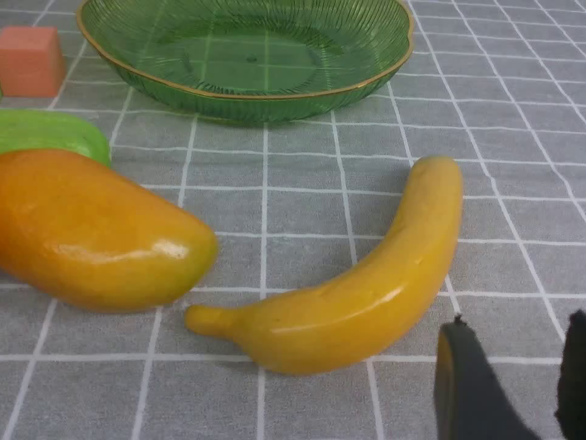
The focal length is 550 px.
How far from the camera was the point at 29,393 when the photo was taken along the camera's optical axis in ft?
0.747

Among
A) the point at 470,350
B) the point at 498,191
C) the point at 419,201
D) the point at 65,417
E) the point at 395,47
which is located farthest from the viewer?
the point at 395,47

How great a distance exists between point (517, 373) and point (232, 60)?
32.6cm

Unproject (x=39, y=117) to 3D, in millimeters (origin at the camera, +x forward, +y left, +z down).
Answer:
(298, 134, -54)

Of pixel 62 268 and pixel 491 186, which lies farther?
pixel 491 186

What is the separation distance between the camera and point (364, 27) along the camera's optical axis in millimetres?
473

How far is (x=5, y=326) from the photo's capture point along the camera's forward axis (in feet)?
0.824

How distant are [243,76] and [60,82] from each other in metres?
0.133

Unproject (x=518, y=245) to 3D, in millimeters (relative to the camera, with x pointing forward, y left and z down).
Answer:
(312, -128, 14)

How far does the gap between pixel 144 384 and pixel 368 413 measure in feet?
0.311

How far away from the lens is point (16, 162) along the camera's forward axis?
0.249 meters

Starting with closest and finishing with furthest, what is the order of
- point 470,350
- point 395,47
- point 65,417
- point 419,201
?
point 470,350
point 65,417
point 419,201
point 395,47

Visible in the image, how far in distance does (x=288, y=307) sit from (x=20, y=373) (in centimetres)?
11.8

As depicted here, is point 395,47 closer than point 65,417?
No

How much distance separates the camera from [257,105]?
0.357 m

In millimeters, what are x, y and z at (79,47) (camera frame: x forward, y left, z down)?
(454, 171, -138)

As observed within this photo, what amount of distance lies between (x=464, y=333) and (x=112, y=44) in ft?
1.280

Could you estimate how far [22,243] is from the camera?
22.8 centimetres

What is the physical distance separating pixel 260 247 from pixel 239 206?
36mm

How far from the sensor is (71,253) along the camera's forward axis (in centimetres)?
22.5

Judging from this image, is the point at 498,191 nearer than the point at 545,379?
No

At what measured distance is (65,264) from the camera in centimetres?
22.5

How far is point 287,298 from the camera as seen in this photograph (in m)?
0.223
